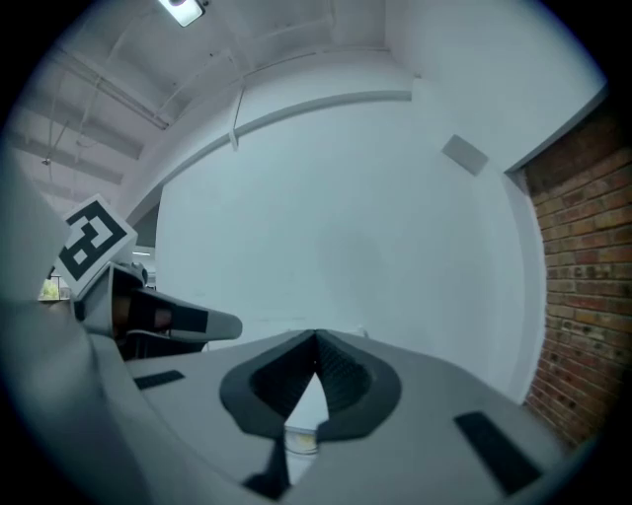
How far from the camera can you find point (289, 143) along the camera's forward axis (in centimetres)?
71.9

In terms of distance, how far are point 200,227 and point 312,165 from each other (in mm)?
775

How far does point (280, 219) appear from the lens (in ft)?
2.24

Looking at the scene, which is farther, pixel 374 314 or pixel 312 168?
pixel 312 168

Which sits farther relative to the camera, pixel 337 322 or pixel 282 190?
pixel 282 190

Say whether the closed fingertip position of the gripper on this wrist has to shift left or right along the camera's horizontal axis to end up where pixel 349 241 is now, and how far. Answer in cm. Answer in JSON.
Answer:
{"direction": "right", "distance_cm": 13.7}

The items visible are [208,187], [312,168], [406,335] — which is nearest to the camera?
[406,335]

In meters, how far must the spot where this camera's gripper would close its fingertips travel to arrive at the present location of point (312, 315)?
0.55

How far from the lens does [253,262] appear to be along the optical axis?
2.276ft

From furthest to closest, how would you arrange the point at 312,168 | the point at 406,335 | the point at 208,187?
the point at 208,187 > the point at 312,168 > the point at 406,335

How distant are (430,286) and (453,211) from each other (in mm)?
359

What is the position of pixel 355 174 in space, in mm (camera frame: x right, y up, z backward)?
(176, 368, -628)

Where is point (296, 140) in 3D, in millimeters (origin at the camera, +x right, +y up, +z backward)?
(-117, 634, -712)

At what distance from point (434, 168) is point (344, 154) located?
453 mm

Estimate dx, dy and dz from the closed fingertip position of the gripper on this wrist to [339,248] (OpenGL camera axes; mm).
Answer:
(96, 78, -508)

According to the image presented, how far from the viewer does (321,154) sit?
2.208 feet

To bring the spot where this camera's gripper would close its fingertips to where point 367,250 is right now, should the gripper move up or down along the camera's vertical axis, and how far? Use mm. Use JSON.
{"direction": "up", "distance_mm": 69}

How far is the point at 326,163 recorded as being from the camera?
2.173 feet

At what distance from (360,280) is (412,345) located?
1.200ft

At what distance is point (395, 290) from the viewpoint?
55.1cm

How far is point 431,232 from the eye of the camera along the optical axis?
0.54 metres

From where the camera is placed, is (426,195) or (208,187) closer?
(426,195)

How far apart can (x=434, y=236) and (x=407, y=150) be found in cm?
44.5

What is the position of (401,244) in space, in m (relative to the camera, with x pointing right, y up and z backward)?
(0.342, 0.040, -0.563)

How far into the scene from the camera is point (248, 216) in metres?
0.72

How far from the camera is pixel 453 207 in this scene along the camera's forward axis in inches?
20.57

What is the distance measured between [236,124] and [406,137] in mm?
1087
